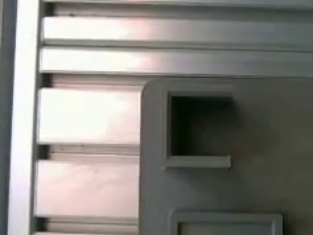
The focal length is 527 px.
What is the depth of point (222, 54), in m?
0.292
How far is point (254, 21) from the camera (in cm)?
29.3
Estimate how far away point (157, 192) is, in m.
0.282
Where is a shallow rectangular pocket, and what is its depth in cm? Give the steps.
Location: (226, 231)
Edge pixels: (169, 229), (283, 229)
Size in the image = 283 - 169 = 114 px
True size ≈ 5.8 cm
Distance = focal length · true size / size in the image = 527 · 5.8 / 114 = 26.8 cm
